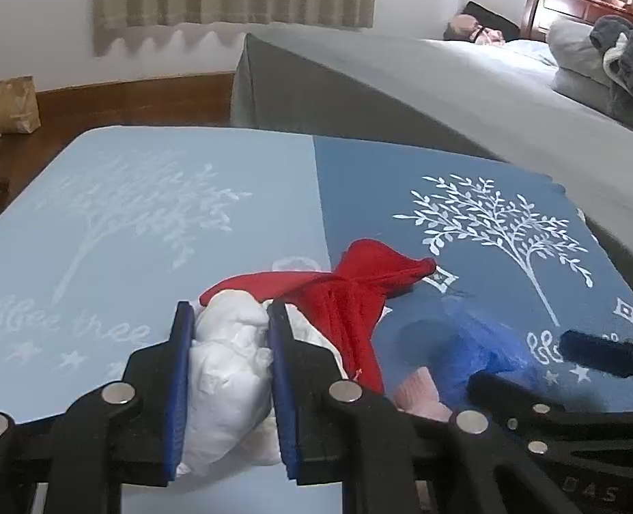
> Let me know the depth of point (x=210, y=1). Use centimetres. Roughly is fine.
Roughly 168 cm
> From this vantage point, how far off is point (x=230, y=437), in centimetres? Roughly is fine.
Roughly 10 cm
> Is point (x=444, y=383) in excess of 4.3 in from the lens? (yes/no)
Yes
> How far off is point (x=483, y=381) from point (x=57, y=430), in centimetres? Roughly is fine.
Roughly 17 cm
